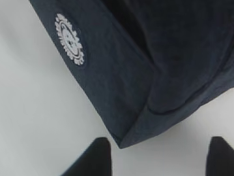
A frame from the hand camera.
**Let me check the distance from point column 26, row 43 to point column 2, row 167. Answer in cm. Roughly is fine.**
10

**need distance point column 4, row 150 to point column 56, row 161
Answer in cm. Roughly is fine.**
4

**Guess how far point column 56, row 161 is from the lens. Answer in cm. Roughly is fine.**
25

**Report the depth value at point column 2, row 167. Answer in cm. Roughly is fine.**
26

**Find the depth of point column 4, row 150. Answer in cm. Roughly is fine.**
26

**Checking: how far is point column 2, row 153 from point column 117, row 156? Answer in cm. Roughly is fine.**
9

